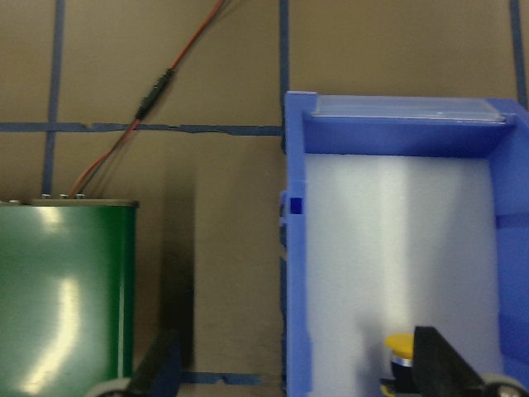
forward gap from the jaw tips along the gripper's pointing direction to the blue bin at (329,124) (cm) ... 17.2
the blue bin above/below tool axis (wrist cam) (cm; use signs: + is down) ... -10.1
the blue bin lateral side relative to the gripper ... right
